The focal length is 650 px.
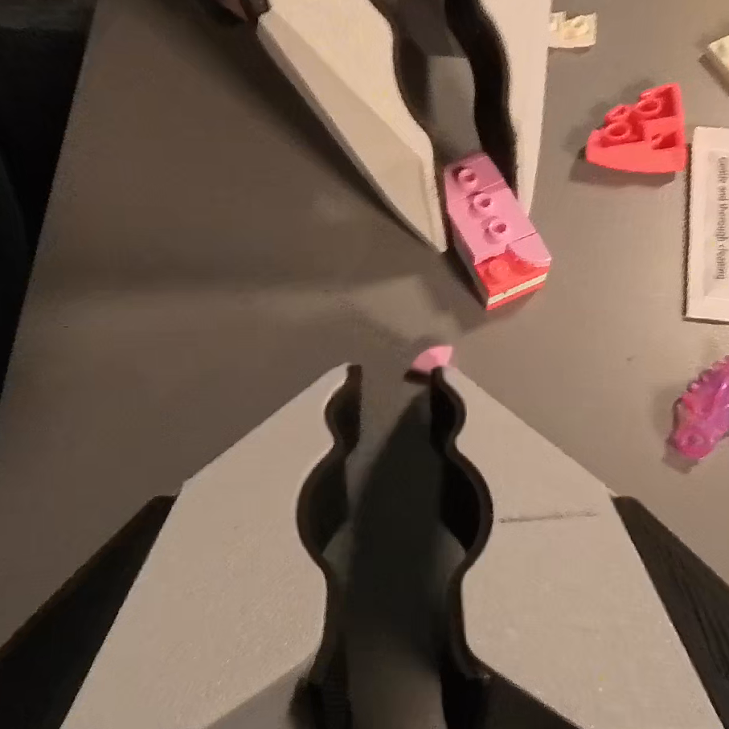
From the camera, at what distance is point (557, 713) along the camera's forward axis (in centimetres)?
6.1

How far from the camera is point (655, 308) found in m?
0.158

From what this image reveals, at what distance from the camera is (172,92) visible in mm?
204

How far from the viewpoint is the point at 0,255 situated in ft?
0.866

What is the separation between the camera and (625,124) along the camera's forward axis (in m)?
0.174

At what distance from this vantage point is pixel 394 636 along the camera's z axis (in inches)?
5.26
